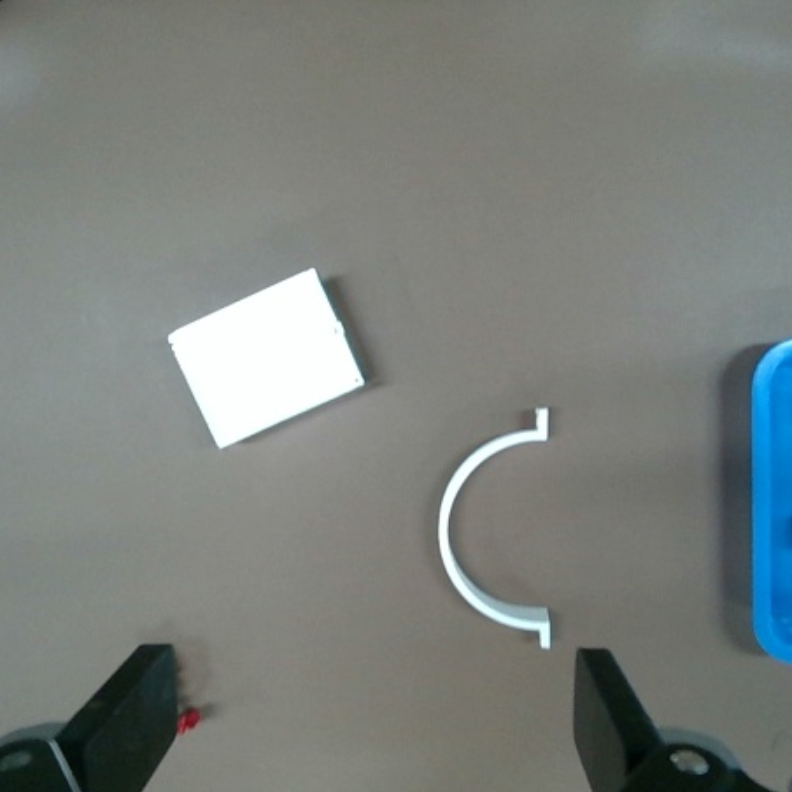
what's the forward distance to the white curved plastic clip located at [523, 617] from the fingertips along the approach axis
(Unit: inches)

15.4 in or so.

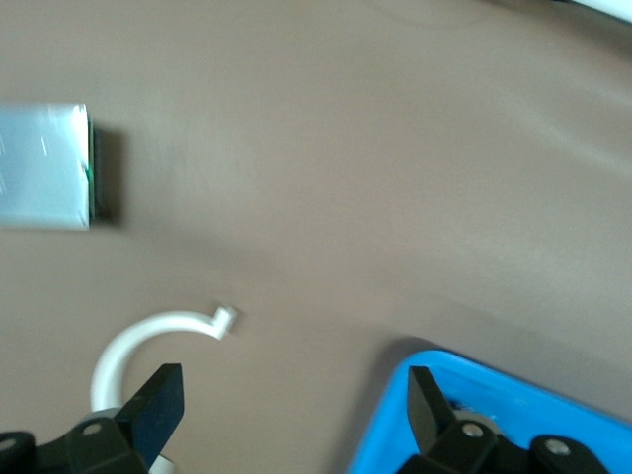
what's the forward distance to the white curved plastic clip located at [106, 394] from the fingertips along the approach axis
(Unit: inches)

7.3 in or so.

